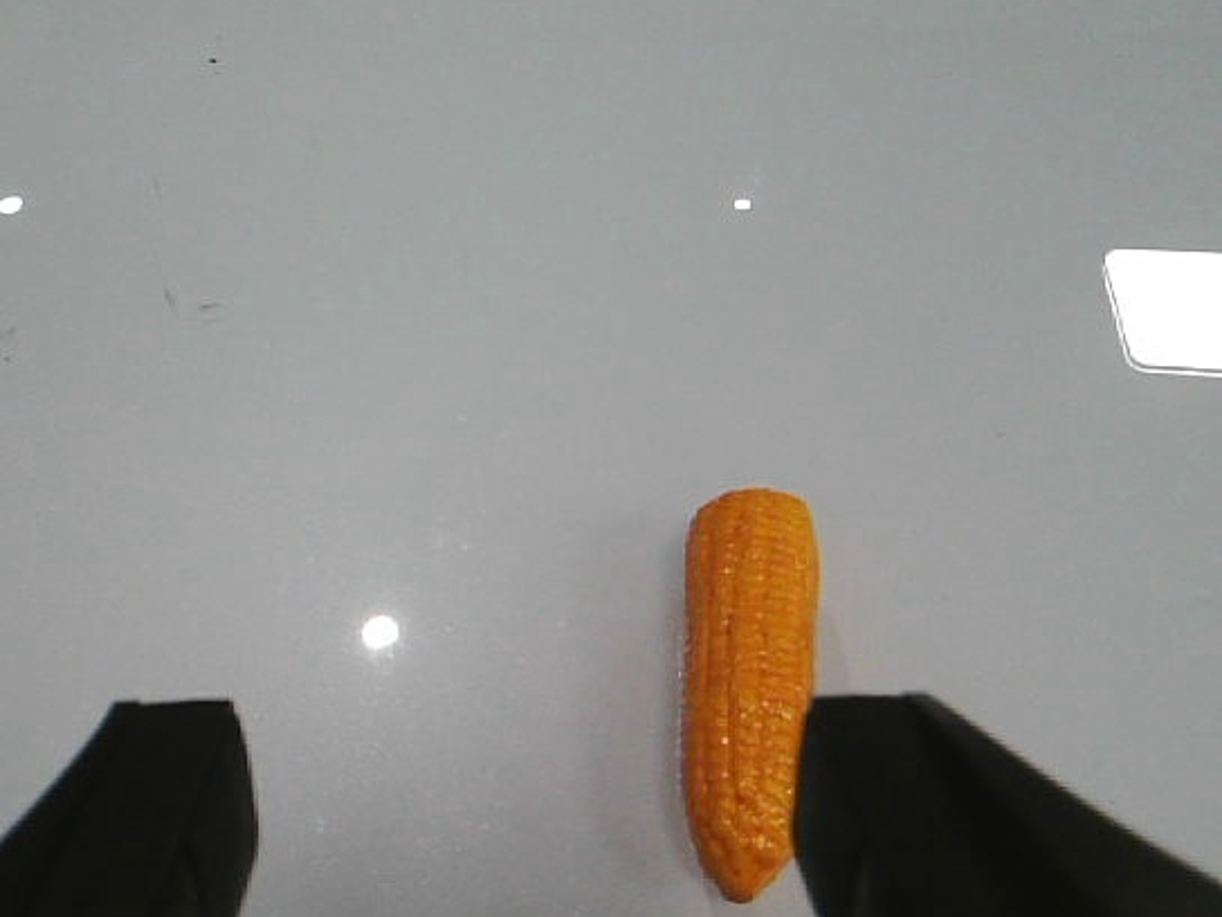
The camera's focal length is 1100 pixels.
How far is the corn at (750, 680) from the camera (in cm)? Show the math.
Real size ~ 13.1 cm
Opposite edges: (745, 900), (755, 491)
Size in pixels = sqrt((755 - 745)**2 + (900 - 491)**2) = 409 px
Depth = focal length * real size / size in pixels = 1100 * 13.1 / 409 = 35.2 cm
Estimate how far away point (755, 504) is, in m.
0.37
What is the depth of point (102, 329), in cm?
51.2
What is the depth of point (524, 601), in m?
0.40
